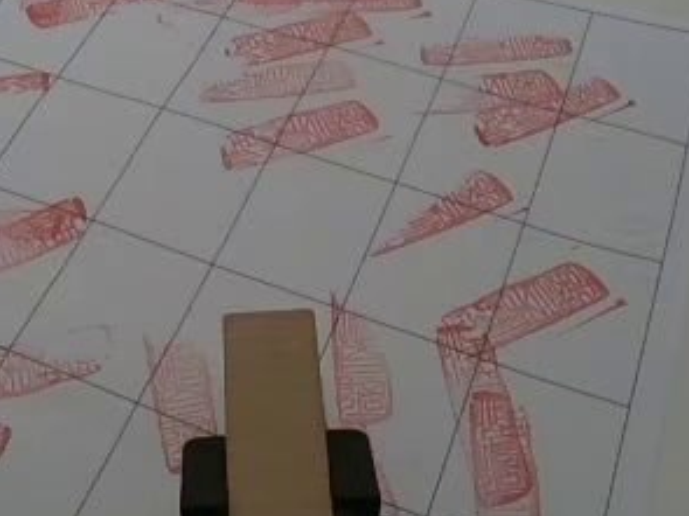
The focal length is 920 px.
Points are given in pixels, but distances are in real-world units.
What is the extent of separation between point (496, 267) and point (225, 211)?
6.8 cm

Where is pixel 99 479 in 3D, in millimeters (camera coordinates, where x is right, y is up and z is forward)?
(-52, -47, 193)

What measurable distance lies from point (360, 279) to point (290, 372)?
59 millimetres

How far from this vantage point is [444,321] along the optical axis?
0.220 metres

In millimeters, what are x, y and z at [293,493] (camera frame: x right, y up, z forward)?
(-9, -41, 160)

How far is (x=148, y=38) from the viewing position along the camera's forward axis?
262 mm

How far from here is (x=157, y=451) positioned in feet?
0.647

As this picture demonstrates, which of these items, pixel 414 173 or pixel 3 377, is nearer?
pixel 3 377

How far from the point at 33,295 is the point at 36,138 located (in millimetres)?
49

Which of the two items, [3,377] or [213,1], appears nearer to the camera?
[3,377]

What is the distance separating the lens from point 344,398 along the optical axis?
207 millimetres

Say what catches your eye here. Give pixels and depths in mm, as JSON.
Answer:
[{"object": "stamp", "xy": [274, 451], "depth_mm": 163}]

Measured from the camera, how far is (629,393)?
0.214 metres

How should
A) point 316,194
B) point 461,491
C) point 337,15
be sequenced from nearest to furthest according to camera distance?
point 461,491 < point 316,194 < point 337,15

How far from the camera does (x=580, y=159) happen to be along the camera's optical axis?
247 millimetres

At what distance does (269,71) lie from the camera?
0.257m

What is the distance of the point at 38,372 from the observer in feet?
0.673

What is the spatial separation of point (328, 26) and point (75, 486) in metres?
0.148
